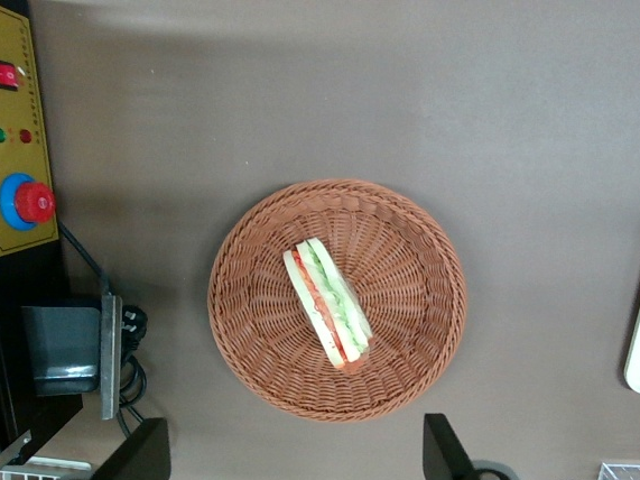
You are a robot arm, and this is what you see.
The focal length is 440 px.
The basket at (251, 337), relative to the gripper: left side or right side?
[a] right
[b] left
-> [b]
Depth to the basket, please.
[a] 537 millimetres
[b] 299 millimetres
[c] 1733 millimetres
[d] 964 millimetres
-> [a]
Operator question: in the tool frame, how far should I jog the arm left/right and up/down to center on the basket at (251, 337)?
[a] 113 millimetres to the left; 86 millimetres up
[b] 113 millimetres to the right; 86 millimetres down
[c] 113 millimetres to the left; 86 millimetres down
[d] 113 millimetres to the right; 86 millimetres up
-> [c]
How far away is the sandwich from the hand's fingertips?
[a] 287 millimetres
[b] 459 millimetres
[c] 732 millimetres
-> [a]
